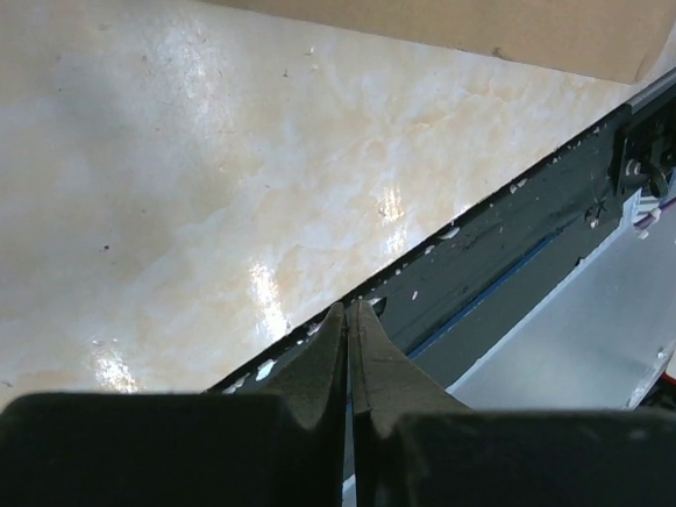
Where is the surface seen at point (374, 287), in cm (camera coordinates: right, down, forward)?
(1.8, 1.7, 25.2)

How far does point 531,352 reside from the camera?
1.352ft

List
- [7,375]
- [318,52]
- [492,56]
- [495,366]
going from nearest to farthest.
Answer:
[7,375] → [318,52] → [492,56] → [495,366]

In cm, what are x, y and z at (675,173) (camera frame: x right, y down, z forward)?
(33.7, -8.0, 48.7)

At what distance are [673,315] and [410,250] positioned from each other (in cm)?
67.0

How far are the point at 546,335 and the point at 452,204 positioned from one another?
8.36 inches

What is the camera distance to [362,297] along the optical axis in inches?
9.75

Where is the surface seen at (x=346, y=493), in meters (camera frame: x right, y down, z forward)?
(0.001, 0.039, 0.081)

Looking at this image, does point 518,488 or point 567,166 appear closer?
point 518,488

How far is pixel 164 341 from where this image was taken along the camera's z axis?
18.5 cm

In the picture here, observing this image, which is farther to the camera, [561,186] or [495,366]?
[495,366]

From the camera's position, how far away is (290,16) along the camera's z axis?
6.59 inches

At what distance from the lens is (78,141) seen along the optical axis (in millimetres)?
141

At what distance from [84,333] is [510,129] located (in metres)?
0.232

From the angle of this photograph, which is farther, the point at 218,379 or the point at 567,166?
the point at 567,166

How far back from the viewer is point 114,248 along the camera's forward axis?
0.160m

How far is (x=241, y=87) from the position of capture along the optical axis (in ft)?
0.545

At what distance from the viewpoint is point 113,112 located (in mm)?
144

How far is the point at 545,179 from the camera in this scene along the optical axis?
0.323m

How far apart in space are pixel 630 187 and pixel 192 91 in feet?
1.251

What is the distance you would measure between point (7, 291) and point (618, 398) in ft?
2.510

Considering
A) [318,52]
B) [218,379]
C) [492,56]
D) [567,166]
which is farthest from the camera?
[567,166]

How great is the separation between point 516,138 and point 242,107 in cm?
17.9
